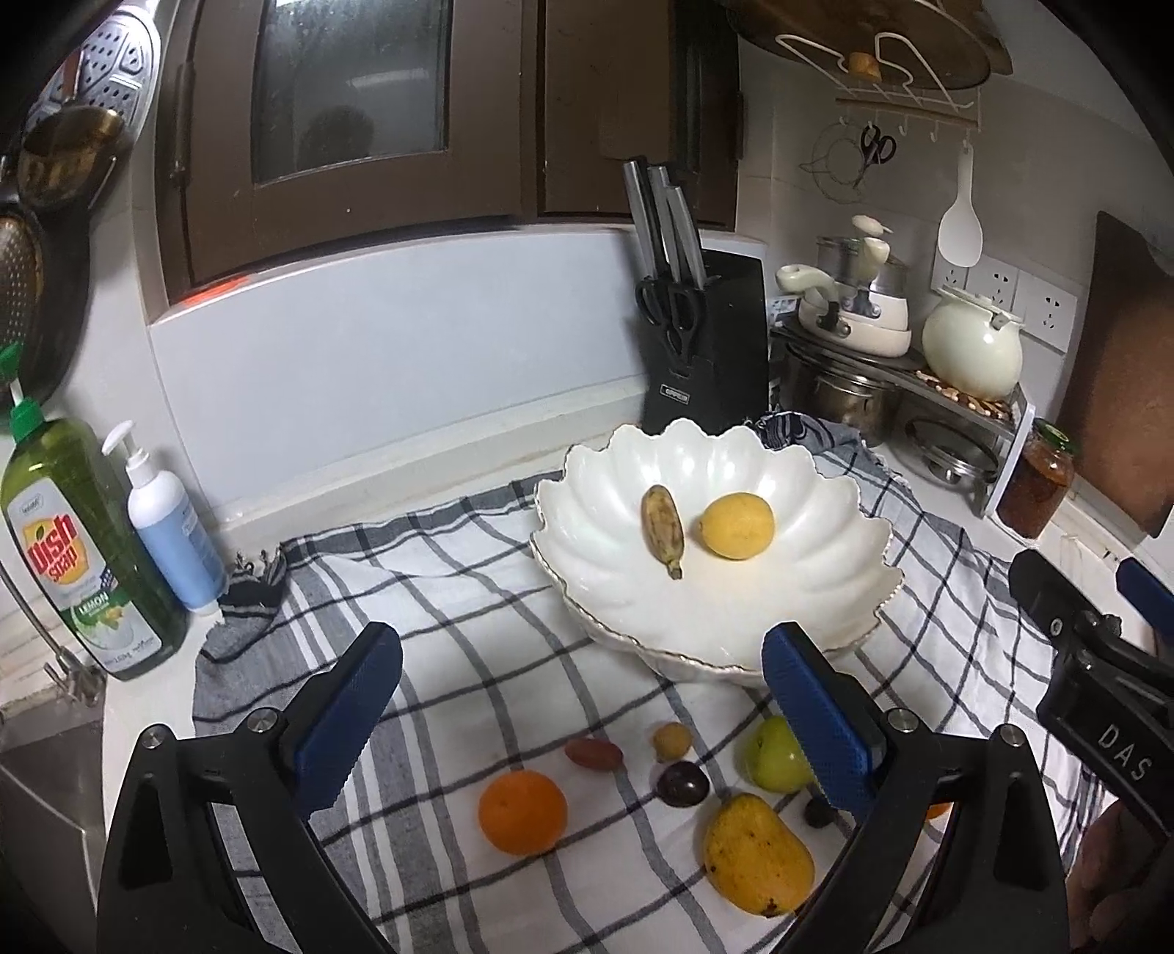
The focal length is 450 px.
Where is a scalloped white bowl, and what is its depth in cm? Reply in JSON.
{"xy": [703, 624], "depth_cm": 31.6}
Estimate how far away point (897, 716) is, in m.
0.06
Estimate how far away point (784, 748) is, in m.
0.20
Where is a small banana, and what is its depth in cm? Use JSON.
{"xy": [658, 511], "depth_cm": 38.0}
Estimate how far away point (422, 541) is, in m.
0.39
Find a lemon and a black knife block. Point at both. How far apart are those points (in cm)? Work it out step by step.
Lemon: pixel (739, 521), depth ≈ 34.0 cm
Black knife block: pixel (723, 385), depth ≈ 47.8 cm
Offset across the image ≈ 14.8 cm
Depth offset = 47.8 - 34.0 = 13.8 cm
Straight-line distance = √(offset across the image² + depth offset²) = √(14.8² + 13.8²) = 20.2 cm
